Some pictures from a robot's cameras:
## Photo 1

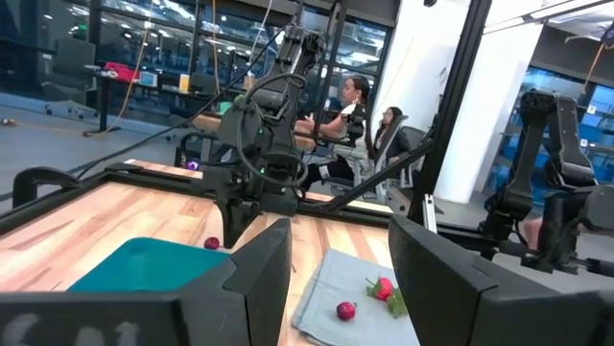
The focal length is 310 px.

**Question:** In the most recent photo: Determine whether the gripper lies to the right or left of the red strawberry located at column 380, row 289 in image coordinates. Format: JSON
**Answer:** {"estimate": "left"}

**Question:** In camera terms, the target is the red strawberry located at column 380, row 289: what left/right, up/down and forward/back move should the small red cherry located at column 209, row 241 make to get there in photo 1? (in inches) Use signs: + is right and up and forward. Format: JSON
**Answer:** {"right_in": 10.7, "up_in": -2.6, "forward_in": -1.4}

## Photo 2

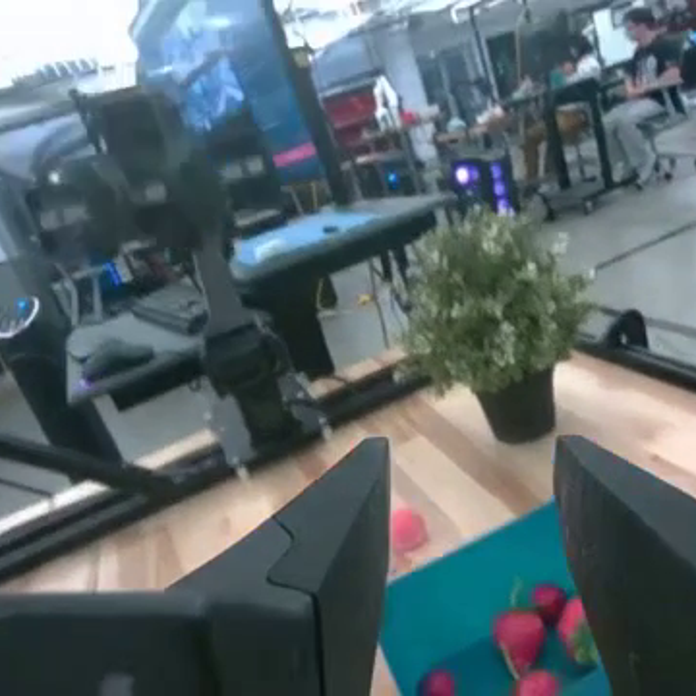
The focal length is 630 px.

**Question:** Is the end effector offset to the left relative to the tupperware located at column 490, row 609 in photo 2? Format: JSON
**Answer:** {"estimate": true}

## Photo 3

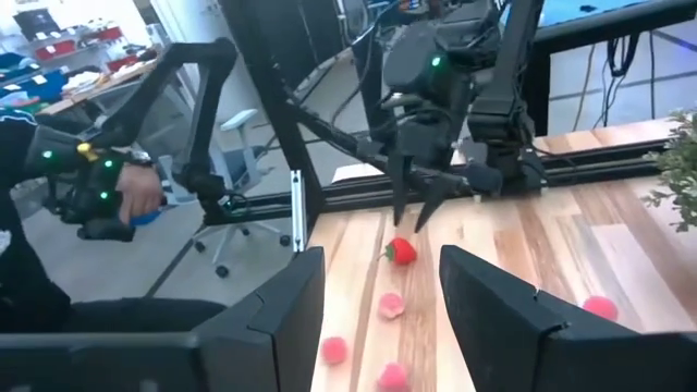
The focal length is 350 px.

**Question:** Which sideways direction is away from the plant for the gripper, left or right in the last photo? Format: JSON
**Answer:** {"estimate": "left"}

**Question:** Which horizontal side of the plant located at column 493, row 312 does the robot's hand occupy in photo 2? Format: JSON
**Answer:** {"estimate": "left"}

